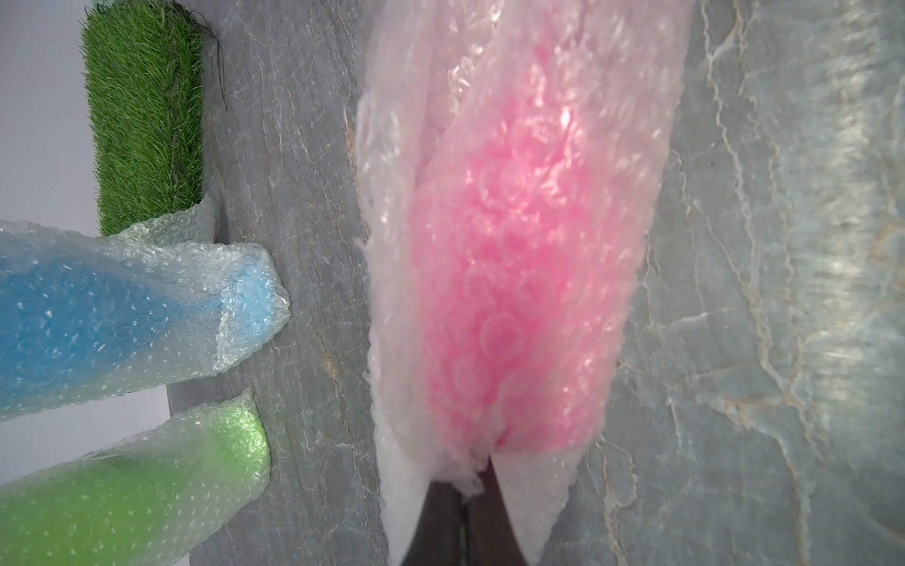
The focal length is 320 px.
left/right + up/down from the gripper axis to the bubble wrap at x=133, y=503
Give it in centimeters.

Left: 22.6 cm and down: 14.2 cm.

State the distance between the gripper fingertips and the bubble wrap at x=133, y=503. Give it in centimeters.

27.6 cm.

